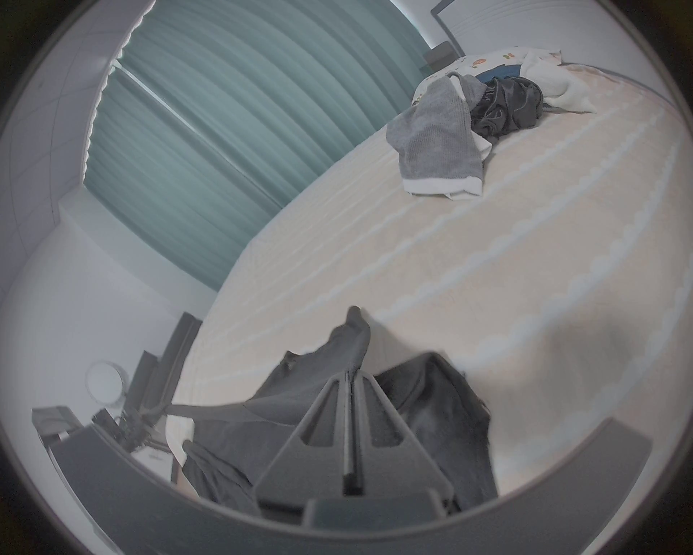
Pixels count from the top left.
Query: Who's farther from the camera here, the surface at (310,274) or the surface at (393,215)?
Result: The surface at (310,274).
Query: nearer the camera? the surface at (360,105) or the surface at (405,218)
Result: The surface at (405,218).
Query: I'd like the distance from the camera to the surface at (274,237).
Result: 31.7 in.
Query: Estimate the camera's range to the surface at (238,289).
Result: 27.7 in.
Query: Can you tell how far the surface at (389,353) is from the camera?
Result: 6.4 in.
